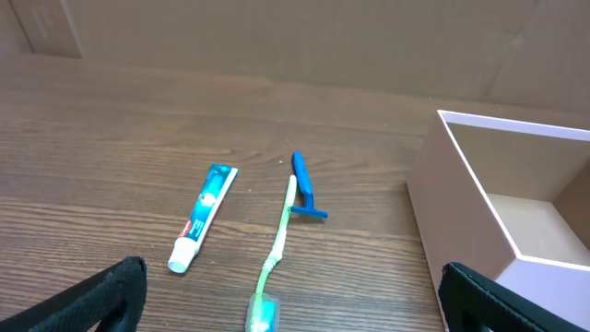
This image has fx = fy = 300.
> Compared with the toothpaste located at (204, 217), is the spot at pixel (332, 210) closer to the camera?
nope
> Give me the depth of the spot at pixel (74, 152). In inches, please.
approximately 14.5 inches
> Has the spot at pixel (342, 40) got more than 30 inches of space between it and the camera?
nope
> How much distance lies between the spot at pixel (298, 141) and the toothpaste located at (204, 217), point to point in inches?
approximately 7.6 inches
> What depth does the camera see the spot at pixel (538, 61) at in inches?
approximately 21.8 inches
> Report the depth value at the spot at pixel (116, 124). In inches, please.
approximately 16.7 inches
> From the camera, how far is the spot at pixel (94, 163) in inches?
approximately 14.0 inches
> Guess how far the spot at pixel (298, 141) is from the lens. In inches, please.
approximately 17.1 inches
